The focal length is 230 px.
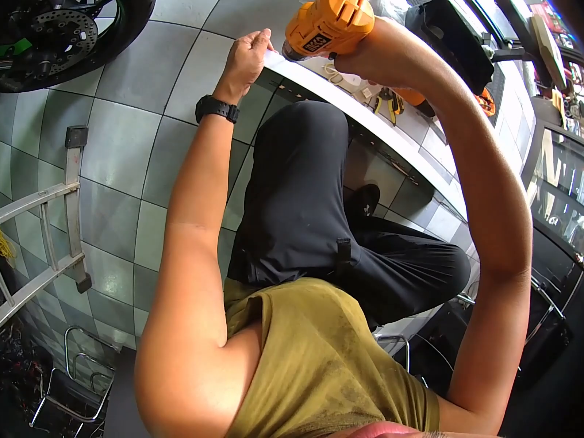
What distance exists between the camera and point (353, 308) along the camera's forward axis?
0.370 metres

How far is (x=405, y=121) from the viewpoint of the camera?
0.706m

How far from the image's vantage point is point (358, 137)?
714 mm

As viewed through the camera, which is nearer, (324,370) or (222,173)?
(324,370)

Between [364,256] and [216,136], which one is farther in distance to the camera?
[364,256]

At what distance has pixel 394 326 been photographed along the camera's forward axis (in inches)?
57.96

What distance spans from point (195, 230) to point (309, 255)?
0.201 meters

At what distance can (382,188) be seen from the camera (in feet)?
2.709

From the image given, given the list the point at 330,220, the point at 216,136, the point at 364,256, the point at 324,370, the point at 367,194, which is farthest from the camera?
the point at 367,194

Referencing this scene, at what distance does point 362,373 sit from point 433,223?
3.449 feet

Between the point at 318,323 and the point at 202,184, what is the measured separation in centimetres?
24.6

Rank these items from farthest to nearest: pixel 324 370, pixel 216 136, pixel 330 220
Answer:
1. pixel 330 220
2. pixel 216 136
3. pixel 324 370

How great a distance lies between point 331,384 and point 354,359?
0.202ft

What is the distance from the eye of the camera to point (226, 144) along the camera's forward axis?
32.6 cm

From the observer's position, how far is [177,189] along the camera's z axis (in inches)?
11.70

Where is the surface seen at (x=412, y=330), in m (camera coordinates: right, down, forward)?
(1.067, 0.968, 1.572)

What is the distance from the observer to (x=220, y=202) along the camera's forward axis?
33.6 cm

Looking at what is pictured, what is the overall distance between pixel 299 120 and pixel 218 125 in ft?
0.405

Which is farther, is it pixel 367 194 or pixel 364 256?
pixel 367 194

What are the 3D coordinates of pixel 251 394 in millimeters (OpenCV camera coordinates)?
(-31, 142, 139)

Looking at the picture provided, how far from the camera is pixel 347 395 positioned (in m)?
0.149

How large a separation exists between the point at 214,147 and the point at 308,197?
16.3 centimetres

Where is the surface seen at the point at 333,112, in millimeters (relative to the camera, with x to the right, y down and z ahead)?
(71, -175, 337)
